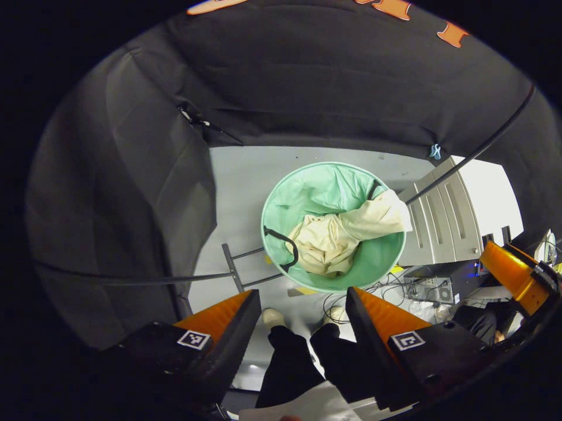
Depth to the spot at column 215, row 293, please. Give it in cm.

83.1cm

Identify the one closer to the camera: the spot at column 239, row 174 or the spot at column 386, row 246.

The spot at column 386, row 246

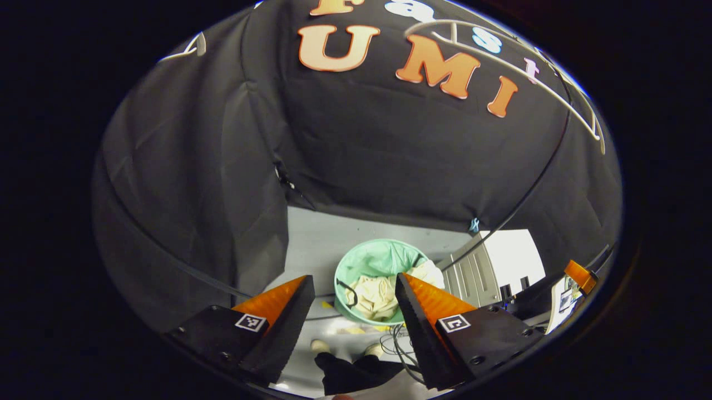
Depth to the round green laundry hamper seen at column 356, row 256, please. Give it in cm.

69.7cm

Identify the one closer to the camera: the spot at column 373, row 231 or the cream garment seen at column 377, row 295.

The cream garment seen at column 377, row 295

